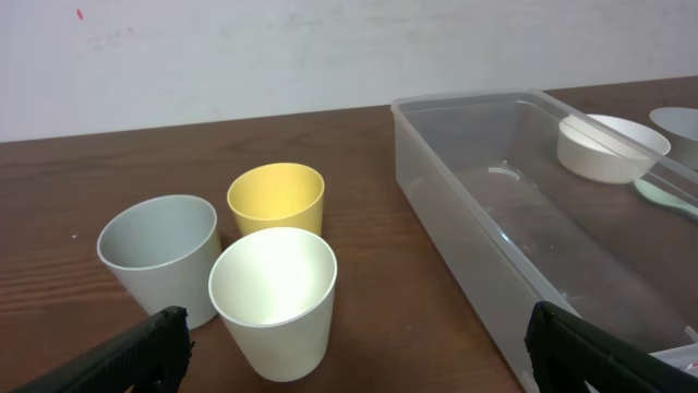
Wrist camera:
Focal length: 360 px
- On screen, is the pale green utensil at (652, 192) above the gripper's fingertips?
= yes
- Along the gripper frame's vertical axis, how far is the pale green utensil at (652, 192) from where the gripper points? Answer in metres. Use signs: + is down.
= 0.046
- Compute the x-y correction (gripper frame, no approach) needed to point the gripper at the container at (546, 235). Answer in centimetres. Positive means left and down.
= [-19.7, 11.8]
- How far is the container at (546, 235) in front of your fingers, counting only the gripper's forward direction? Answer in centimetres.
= 23.2
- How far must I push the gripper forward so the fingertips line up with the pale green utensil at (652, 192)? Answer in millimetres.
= 179
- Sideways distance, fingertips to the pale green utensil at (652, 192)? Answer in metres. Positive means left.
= -0.238
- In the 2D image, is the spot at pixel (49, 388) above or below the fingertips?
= below
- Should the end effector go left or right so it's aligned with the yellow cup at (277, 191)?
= left
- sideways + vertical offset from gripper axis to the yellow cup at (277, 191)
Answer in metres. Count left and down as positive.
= [0.066, 0.062]
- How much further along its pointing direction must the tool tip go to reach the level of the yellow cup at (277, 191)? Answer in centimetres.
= 21.5
